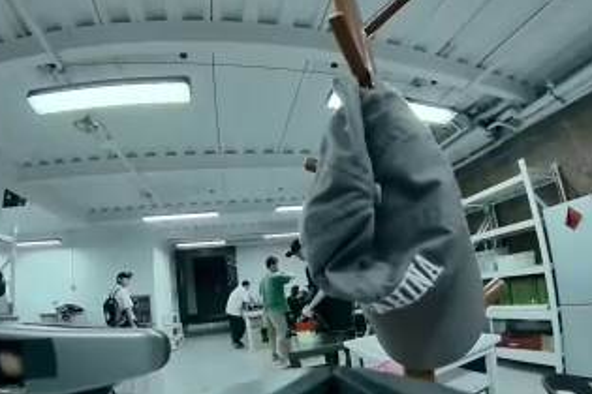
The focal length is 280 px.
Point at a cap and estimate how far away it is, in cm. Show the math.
Location: (384, 233)
Endpoints: (304, 244), (461, 205)
Apparent size = √((461 − 304)² + (244 − 205)²) = 162 px
True size ≈ 12.3 cm
Distance from the camera = focal length × true size / apparent size = 280 × 12.3 / 162 = 21.3 cm
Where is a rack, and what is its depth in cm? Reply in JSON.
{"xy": [517, 188], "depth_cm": 246.3}
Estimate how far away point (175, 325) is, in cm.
469.2
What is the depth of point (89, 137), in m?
2.195
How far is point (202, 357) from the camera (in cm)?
421.1
